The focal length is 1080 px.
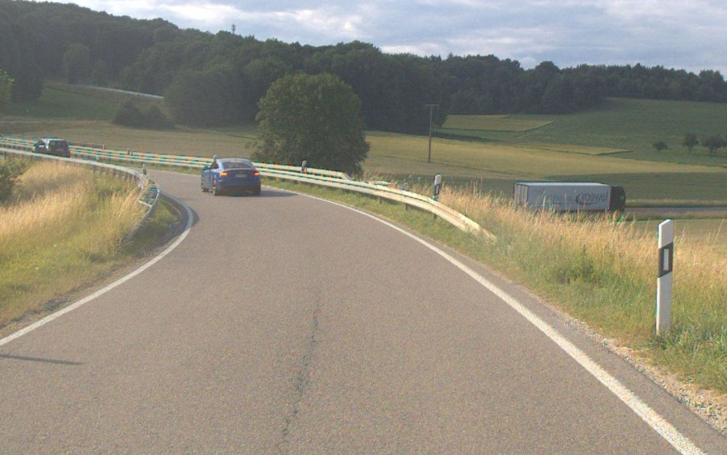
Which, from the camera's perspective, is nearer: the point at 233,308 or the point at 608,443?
the point at 608,443

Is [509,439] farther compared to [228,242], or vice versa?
[228,242]

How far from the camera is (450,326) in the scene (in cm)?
1043

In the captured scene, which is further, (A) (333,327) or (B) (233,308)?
(B) (233,308)

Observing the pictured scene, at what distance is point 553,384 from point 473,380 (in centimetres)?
57

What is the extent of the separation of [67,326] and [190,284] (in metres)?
3.90

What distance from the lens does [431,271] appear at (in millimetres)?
15596

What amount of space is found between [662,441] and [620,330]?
3.89 metres

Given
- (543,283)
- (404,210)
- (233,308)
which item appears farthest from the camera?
(404,210)

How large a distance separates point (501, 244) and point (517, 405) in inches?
412

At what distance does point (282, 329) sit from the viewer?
10.4 meters

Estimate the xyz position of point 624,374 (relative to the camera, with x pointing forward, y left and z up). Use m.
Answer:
(7.98, -1.92, -1.03)

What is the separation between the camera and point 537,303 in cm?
1201

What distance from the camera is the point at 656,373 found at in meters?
8.03

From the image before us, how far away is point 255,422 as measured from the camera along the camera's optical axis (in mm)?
6616

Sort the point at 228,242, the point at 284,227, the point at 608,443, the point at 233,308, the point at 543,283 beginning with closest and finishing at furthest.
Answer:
the point at 608,443 < the point at 233,308 < the point at 543,283 < the point at 228,242 < the point at 284,227

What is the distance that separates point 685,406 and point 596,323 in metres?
3.49

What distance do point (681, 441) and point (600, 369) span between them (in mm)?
2084

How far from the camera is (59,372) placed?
27.7 feet

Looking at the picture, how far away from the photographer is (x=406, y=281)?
1445 cm

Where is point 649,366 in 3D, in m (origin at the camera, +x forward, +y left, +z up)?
(8.34, -2.21, -1.02)

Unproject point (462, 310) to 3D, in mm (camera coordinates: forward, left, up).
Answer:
(11472, -1048, -833)

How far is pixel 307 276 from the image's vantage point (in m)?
15.0
